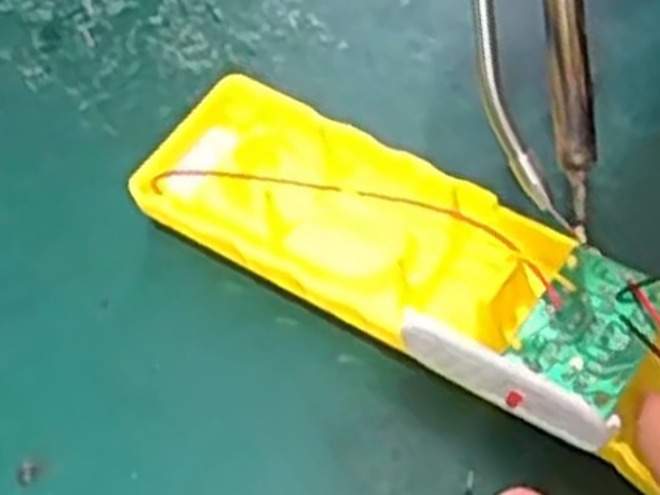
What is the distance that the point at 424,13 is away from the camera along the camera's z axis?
1.074 feet

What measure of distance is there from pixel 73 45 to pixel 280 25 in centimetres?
5.7

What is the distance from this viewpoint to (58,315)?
28.7 centimetres

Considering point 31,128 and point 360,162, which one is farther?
point 31,128

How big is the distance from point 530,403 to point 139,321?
0.323 feet

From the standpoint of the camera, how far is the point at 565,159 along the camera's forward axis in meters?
0.23

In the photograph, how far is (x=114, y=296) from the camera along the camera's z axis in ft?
0.94

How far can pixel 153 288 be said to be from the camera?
289 millimetres

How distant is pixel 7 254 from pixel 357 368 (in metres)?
0.09

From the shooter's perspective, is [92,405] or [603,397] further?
[92,405]

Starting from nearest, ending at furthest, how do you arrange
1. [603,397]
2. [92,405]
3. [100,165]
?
1. [603,397]
2. [92,405]
3. [100,165]

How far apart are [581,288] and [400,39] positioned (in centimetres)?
10.4

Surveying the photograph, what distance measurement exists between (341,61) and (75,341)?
0.10 m

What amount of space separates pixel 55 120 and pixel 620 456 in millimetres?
172

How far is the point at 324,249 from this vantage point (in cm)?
27.9

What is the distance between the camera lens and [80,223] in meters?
0.30

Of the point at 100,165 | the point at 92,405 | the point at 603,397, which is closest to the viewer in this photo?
the point at 603,397

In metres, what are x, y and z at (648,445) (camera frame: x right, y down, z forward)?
(0.061, 0.038, 0.224)

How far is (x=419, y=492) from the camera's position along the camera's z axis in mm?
254

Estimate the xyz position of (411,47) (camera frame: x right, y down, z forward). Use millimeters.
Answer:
(22, -55, 322)

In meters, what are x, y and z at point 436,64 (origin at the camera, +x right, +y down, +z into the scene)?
(0.029, -0.049, 0.317)

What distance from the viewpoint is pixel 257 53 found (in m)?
0.32

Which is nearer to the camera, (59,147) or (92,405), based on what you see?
(92,405)
